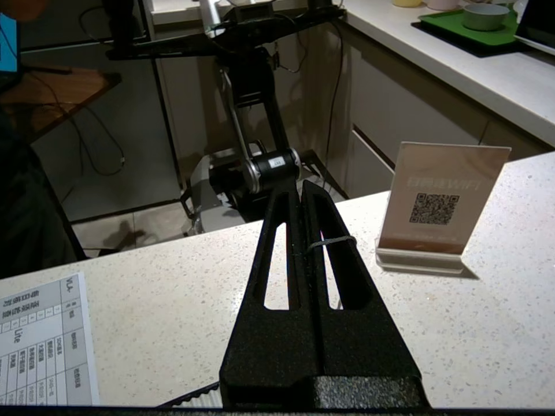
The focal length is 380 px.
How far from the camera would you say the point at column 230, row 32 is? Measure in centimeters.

107.9 cm.

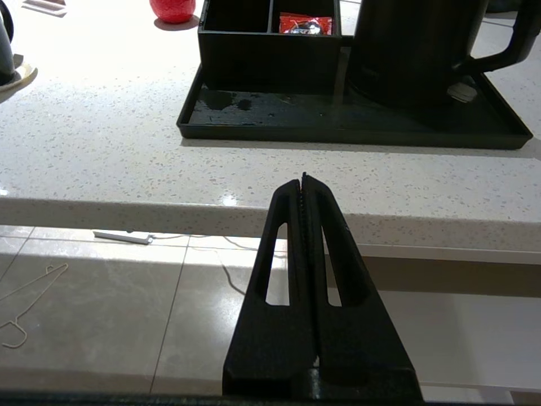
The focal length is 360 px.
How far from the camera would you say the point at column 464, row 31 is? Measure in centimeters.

35.2 cm.

